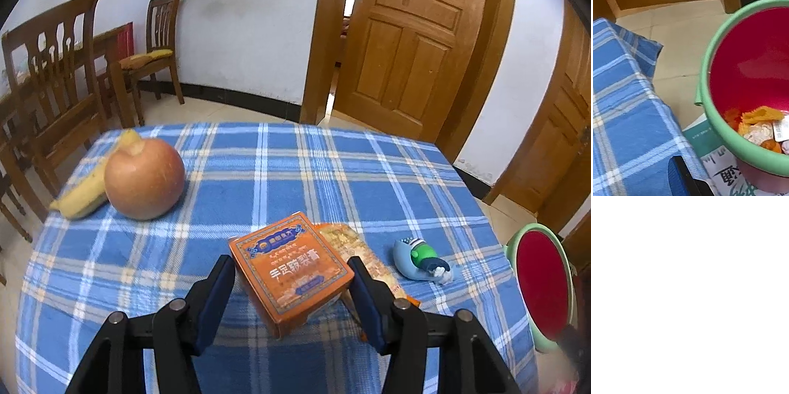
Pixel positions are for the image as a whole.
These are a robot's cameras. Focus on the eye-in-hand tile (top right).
> Estimate the extra distance from the camera to the surface at (771, 83) compared with the surface at (622, 192).
Estimated 10.1 in.
> Could you estimate how far the surface at (764, 51) is from the camera?
Roughly 14.2 in from the viewpoint.
> Camera-to-surface at (600, 55) range?
Close to 11.8 in.
